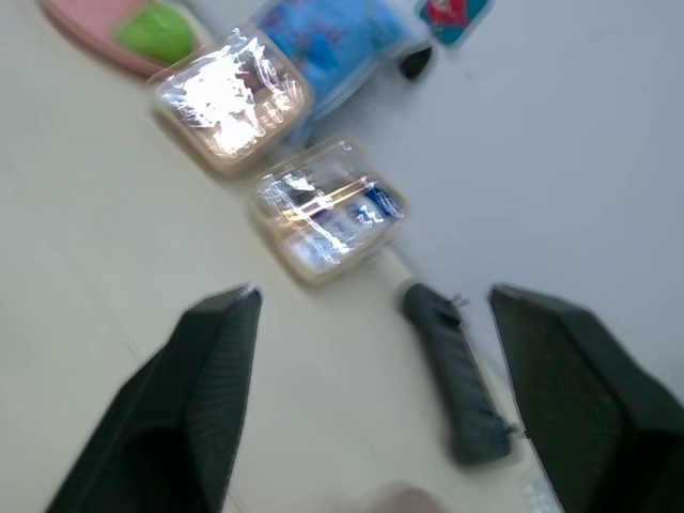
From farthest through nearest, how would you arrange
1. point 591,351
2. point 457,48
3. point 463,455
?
point 457,48
point 463,455
point 591,351

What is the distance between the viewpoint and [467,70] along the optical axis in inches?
21.11

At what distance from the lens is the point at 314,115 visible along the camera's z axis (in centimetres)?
55.6

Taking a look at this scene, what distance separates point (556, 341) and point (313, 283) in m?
0.380

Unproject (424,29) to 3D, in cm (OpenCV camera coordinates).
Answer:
(11.0, -29.7, 54.4)

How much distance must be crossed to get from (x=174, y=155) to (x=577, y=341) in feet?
1.429

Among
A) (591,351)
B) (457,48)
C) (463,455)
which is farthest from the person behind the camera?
(457,48)

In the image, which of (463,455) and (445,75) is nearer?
(463,455)

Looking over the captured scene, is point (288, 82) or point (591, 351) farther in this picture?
point (288, 82)

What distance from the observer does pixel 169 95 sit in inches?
17.18

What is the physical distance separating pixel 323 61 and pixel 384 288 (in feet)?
0.955

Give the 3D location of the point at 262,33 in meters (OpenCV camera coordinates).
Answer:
(-0.088, -0.250, 0.467)

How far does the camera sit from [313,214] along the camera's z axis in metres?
0.440

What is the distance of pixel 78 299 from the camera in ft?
0.874

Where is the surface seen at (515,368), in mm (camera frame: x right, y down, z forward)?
(38, 25, 91)

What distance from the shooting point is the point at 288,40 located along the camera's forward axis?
499mm

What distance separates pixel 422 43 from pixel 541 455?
0.568 meters

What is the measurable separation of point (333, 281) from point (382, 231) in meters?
0.078

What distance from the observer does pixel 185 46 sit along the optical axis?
49.3 centimetres

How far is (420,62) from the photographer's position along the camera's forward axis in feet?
1.817

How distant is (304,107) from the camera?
1.598 ft

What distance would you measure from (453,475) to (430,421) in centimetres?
5.2

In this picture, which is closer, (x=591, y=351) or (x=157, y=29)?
(x=591, y=351)
